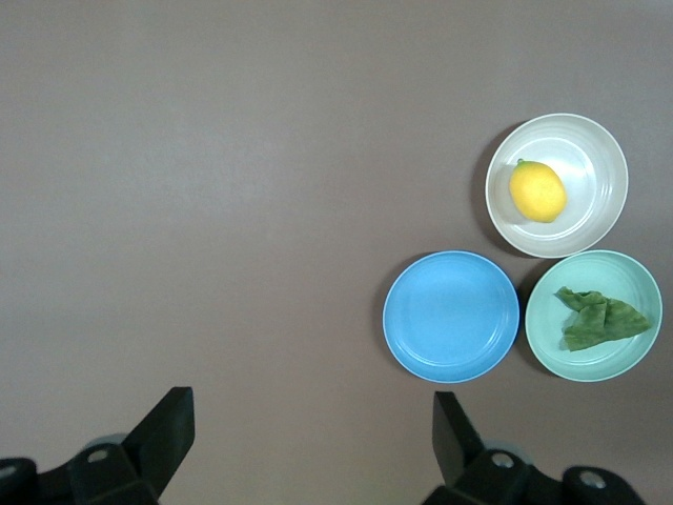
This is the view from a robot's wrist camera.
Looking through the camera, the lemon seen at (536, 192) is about 0.523 m away.
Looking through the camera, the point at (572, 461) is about 0.642 m away.
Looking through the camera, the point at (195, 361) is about 0.626 m away.
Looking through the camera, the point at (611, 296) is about 0.597 m away.
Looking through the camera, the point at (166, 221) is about 0.595 m away.
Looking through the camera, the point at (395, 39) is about 0.557 m away.
